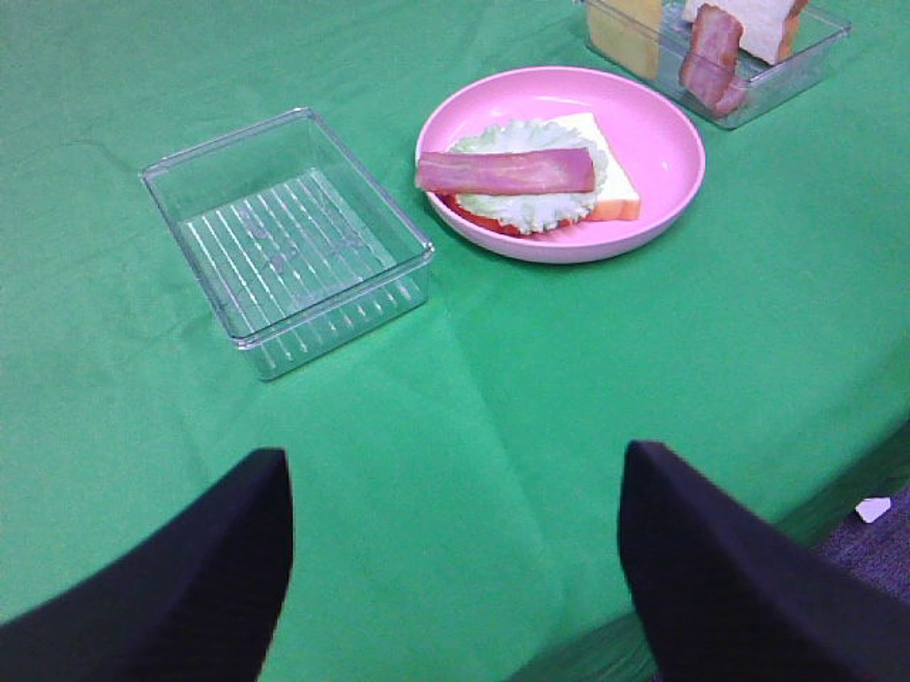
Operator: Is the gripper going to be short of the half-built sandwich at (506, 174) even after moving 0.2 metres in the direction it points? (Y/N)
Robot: Y
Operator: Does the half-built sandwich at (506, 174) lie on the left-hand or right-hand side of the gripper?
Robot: Right
